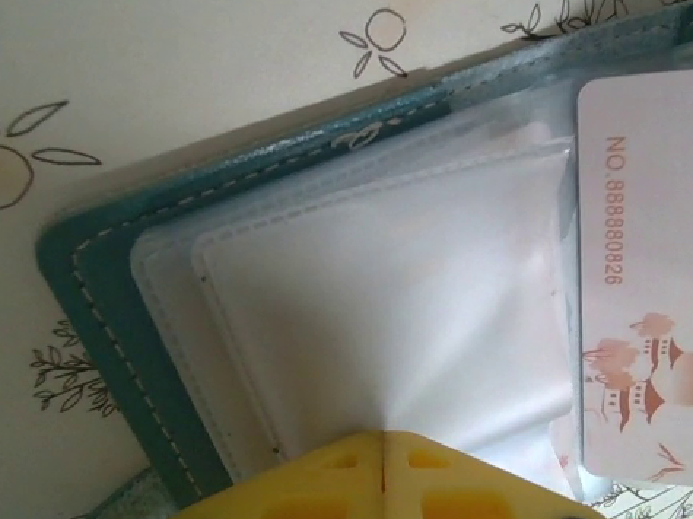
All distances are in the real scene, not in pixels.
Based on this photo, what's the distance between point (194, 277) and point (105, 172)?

Approximately 0.017 meters

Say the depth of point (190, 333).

Approximately 0.077 meters

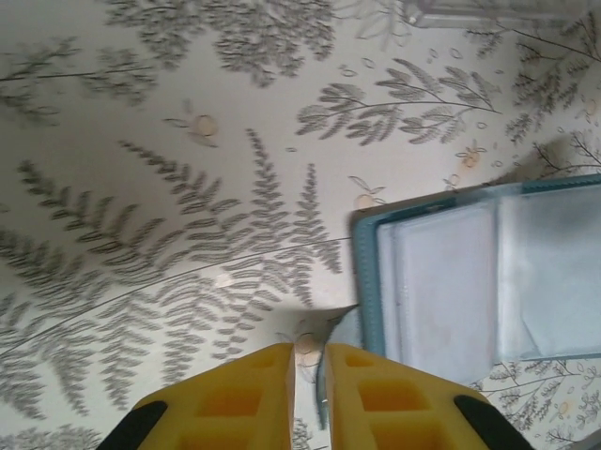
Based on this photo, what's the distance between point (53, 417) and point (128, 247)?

Approximately 0.065 meters

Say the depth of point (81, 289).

Approximately 0.123 meters

